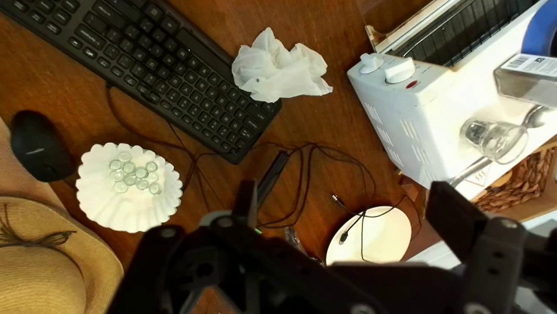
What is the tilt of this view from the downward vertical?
29 degrees.
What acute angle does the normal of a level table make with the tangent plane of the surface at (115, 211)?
38 degrees.
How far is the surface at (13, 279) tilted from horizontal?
76 degrees.
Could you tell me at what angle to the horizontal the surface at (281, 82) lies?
5 degrees.
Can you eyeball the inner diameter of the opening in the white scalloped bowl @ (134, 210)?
134 millimetres.
